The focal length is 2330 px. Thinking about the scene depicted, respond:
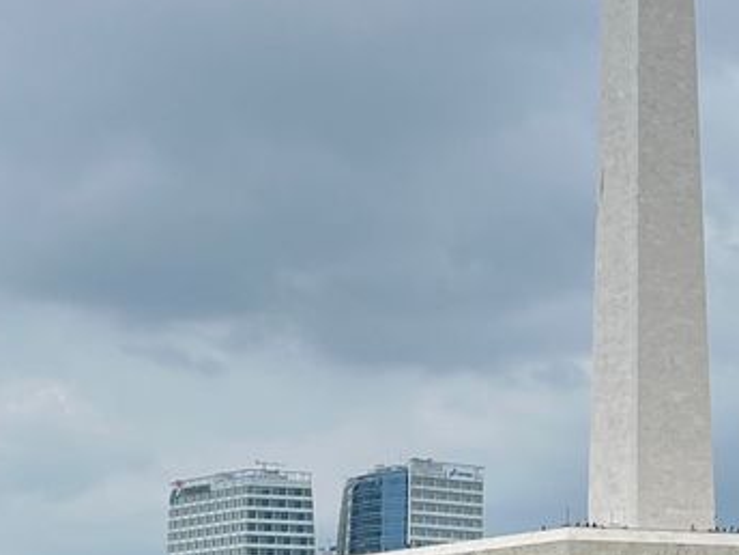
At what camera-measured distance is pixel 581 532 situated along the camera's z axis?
58.2m

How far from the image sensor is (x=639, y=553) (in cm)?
5800

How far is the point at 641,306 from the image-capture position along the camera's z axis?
61135 mm

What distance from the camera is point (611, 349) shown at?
62343 millimetres

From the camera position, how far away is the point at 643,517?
60790 mm

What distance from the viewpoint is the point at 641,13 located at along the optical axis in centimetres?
6174

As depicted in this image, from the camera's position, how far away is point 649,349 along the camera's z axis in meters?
61.2

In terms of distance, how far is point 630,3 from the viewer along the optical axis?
6198 centimetres
